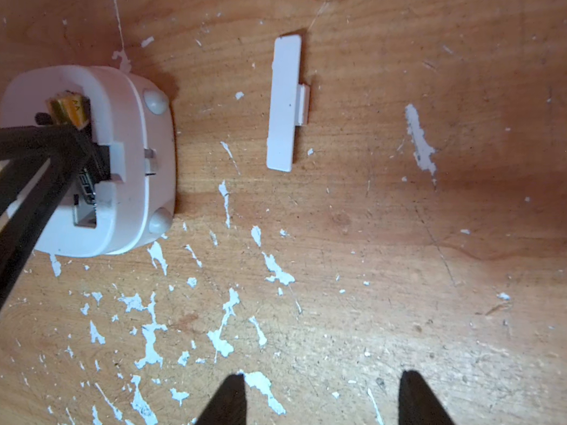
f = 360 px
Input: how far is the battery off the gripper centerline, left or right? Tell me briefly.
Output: About 12.2 cm left, I think.
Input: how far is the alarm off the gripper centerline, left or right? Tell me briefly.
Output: About 9.6 cm left, I think.
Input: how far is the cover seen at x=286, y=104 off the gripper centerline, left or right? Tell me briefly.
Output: About 2.0 cm left, I think.
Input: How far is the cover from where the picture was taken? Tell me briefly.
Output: Roughly 17.2 cm.
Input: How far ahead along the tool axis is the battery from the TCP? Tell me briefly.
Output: Still 10.5 cm.
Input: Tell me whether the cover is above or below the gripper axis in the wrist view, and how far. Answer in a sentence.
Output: Go 4.4 cm up.
